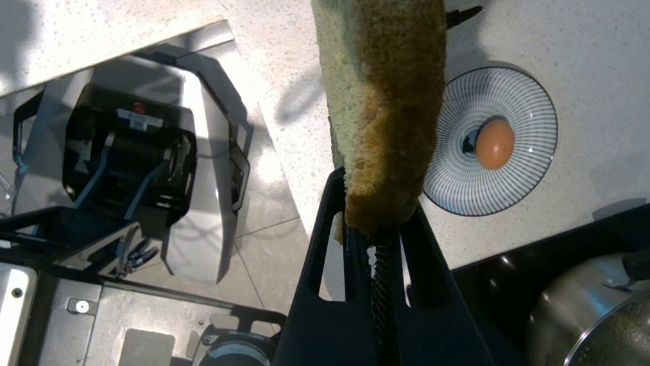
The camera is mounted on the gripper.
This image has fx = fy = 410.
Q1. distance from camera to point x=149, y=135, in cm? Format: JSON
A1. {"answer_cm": 109}

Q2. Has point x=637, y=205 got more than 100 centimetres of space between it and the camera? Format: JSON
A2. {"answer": false}

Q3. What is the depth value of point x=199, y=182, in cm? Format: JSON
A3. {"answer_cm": 118}

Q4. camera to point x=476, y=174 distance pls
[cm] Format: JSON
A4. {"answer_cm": 51}

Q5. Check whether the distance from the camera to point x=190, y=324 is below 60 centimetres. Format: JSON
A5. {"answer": true}

